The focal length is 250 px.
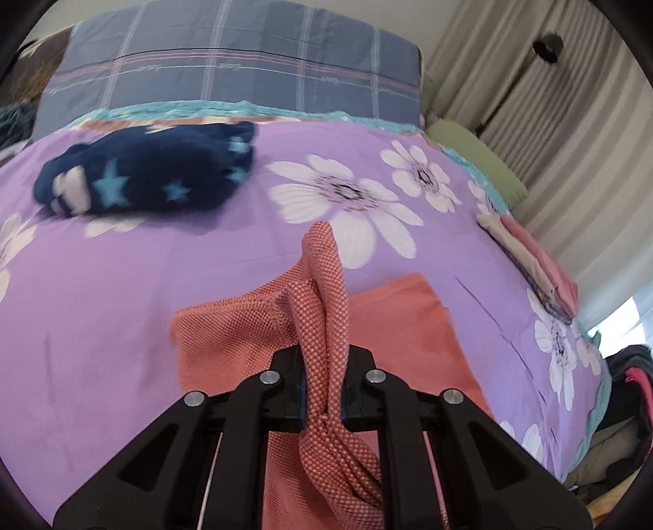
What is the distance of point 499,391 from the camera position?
0.700ft

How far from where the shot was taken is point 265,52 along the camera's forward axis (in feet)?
1.905

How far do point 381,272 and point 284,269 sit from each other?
103 mm

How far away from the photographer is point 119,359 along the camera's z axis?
13.6 centimetres

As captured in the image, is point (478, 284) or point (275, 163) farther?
point (275, 163)

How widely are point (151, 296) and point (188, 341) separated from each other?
0.082m

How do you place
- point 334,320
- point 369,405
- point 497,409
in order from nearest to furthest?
point 369,405 → point 334,320 → point 497,409

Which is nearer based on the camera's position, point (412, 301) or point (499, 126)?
point (412, 301)

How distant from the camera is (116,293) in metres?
0.163

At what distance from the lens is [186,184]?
0.675ft

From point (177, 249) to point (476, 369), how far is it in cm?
33.3

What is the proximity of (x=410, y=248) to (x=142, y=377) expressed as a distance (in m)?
0.314

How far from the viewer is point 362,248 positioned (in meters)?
0.276

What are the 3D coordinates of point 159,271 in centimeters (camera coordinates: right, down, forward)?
(-14.7, 0.6, 19.0)

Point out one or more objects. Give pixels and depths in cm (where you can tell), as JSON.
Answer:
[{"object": "coral garment", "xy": [400, 325], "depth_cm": 23.0}, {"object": "bed", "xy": [102, 310]}, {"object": "pillow", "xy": [245, 61], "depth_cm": 56.1}]

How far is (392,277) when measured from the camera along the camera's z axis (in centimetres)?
26.3

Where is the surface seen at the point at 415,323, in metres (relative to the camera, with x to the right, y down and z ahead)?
(0.090, 0.059, 0.233)

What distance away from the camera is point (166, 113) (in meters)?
0.467
